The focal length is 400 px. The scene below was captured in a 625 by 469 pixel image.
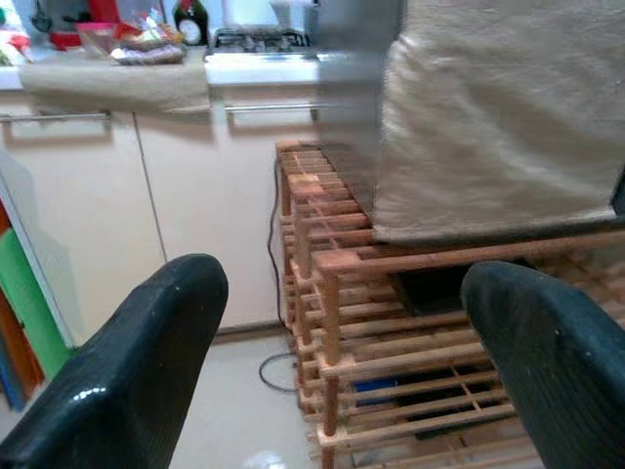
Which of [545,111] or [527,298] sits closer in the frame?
[527,298]

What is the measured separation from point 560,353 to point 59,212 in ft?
3.387

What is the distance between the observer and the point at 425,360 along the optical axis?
0.577m

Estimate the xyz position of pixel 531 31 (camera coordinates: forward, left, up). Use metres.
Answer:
(0.367, -0.204, 0.190)

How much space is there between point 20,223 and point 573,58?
3.460 feet

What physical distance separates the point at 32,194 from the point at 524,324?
3.375 ft

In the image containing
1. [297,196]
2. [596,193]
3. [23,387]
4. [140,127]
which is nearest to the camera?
[596,193]

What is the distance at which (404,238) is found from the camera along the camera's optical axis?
472mm

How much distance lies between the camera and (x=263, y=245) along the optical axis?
1010 millimetres

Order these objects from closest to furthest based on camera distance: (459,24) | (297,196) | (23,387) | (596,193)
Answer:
(459,24) → (596,193) → (297,196) → (23,387)

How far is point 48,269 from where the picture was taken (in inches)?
37.78

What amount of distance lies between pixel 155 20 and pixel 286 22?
364mm

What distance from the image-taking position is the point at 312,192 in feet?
2.110

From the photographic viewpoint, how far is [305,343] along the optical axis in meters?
0.828

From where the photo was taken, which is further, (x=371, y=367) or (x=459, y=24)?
(x=371, y=367)

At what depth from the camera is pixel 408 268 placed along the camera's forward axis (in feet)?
1.544

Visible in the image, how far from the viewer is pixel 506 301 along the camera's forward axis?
85mm

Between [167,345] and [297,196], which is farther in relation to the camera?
[297,196]

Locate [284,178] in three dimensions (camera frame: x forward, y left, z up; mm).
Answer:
(900, 64, 129)

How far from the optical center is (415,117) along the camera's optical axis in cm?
39.9

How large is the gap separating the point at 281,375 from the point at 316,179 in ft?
2.050

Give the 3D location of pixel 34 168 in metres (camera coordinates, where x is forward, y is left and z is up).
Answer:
(0.839, 0.589, 0.142)

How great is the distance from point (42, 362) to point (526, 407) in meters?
1.195
